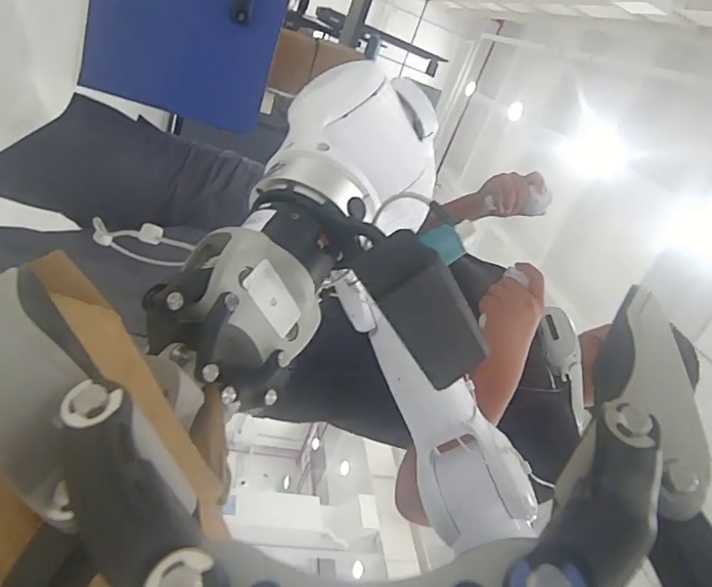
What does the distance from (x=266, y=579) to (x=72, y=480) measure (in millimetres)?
36

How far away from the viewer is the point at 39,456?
86mm

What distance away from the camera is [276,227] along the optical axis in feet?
0.876

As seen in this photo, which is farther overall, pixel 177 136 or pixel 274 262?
pixel 177 136

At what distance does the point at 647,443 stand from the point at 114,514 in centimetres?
8.4

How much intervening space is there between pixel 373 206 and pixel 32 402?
0.239m

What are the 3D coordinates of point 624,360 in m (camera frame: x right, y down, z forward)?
(0.055, 0.014, 0.098)

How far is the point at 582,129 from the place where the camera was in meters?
6.786

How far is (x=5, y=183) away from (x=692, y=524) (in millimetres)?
827

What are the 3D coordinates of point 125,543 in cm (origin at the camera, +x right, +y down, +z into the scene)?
(-3.3, 3.5, 7.1)

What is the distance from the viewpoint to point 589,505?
0.072 meters

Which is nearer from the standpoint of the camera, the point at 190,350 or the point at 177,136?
the point at 190,350

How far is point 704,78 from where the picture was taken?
5.420 m

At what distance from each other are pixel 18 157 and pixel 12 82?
388 mm

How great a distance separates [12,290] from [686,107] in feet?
23.515

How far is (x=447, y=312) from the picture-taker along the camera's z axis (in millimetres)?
209

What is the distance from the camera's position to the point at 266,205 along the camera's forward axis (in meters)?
0.281

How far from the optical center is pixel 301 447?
6.443m

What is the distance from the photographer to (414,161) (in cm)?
33.3

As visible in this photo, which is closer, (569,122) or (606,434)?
(606,434)

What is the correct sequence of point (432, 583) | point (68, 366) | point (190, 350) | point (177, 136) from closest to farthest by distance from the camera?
point (432, 583) → point (68, 366) → point (190, 350) → point (177, 136)

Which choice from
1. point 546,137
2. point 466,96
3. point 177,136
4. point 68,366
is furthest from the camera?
point 466,96

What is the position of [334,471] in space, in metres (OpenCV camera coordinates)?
(-0.266, 2.186, 6.123)
